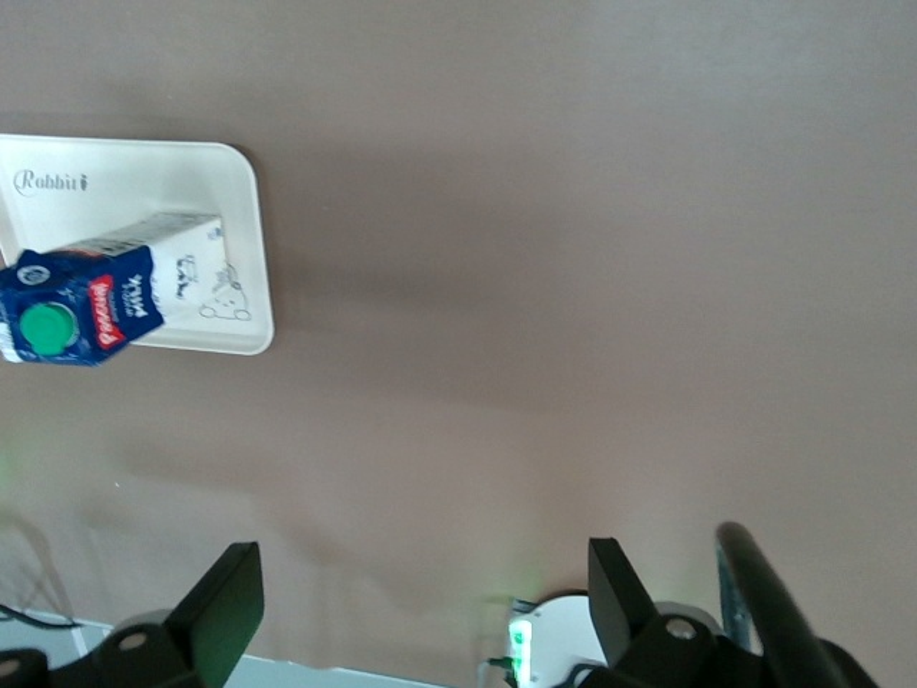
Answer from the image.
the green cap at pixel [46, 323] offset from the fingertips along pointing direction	23.3 centimeters
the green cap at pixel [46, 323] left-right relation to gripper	left
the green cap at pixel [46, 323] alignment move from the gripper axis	28.0 centimeters left and 5.0 centimeters up
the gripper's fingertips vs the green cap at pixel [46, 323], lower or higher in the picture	lower
